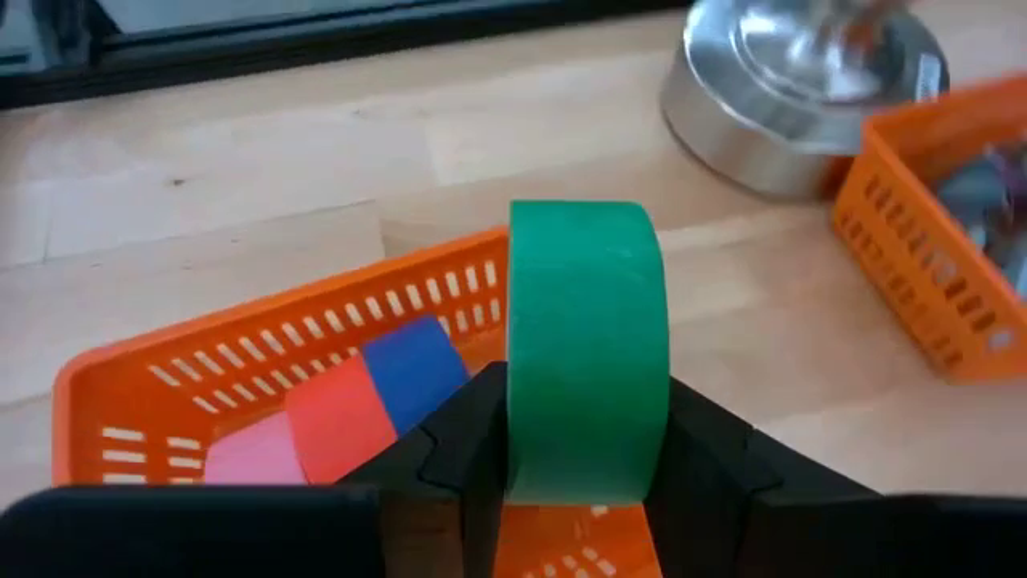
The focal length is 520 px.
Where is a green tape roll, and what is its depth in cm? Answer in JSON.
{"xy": [586, 339], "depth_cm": 8.1}
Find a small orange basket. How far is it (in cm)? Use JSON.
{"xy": [950, 296], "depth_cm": 19.2}
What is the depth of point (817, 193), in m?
0.248
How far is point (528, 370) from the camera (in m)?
0.080
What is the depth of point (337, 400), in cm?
15.0
